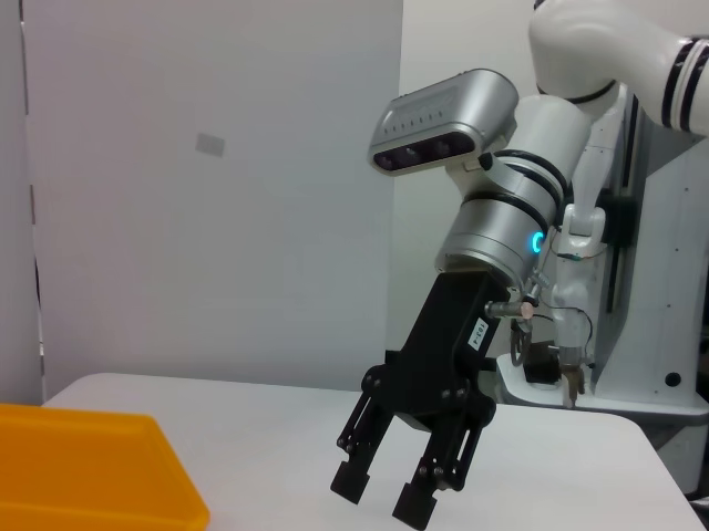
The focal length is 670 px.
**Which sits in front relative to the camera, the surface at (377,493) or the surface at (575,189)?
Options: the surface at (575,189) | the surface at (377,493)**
the surface at (377,493)

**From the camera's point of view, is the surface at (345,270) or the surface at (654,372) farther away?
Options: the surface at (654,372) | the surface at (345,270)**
the surface at (654,372)

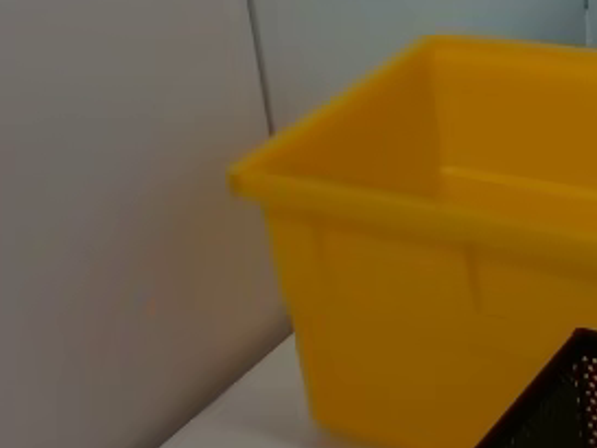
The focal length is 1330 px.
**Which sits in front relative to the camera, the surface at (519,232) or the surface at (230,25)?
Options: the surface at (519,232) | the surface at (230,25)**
the surface at (519,232)

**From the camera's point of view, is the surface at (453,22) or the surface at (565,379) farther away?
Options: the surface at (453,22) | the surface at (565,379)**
the surface at (453,22)

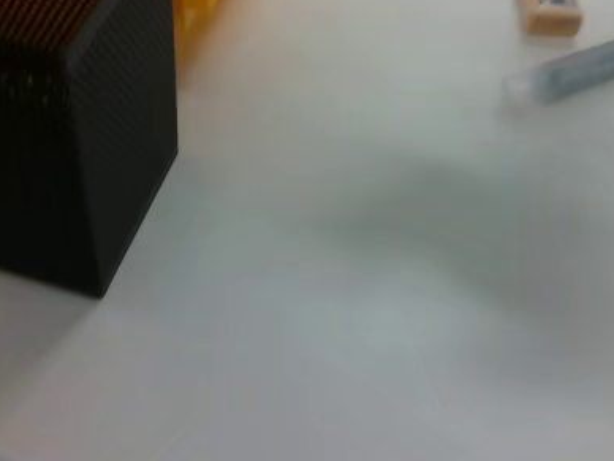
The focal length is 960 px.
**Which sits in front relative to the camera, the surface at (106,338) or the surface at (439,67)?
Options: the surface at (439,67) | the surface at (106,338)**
the surface at (106,338)

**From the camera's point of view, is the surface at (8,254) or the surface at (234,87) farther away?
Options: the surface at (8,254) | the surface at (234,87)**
the surface at (234,87)

